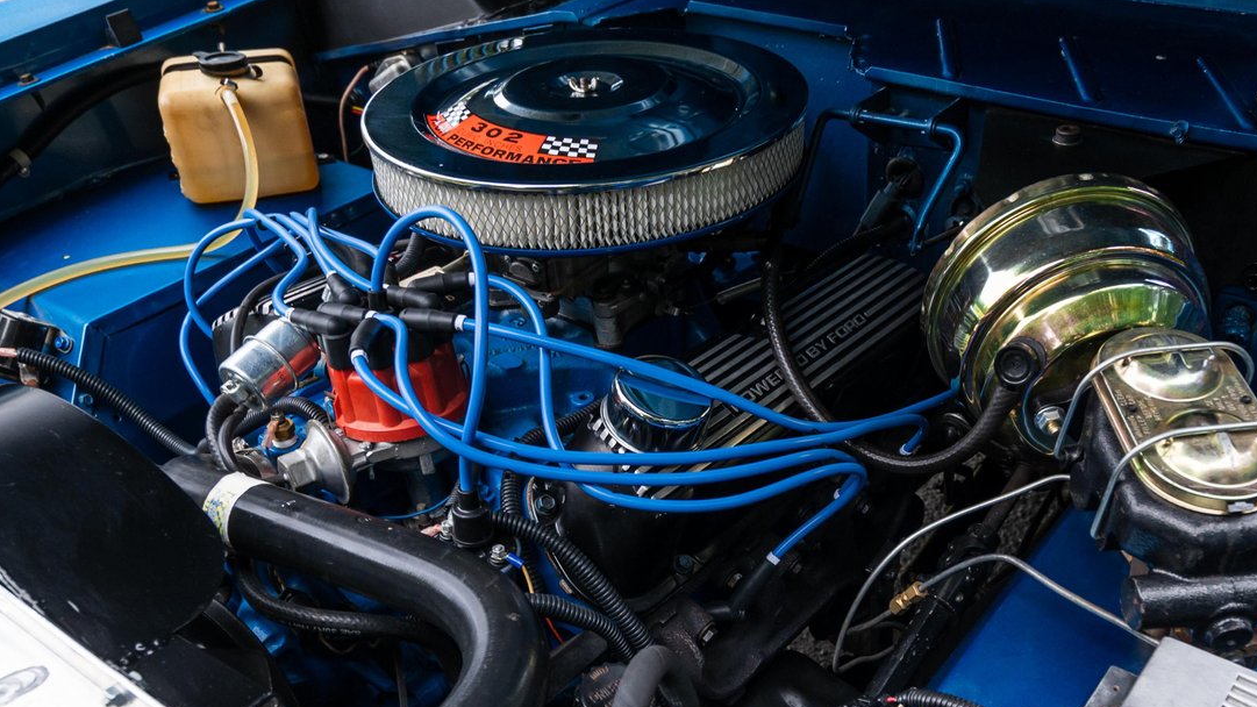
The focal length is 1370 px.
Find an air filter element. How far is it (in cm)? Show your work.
Position in the image: (588, 138)
Edges: (370, 148), (798, 126)
Apparent span = sqrt((798 - 370)**2 + (148 - 126)**2) = 429 px
Physical span ~ 33.6 cm
Depth = focal length * physical span / apparent span = 1370 * 33.6 / 429 = 107.3 cm
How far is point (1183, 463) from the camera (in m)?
0.840
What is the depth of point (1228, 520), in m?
0.822
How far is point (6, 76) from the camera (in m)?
1.477
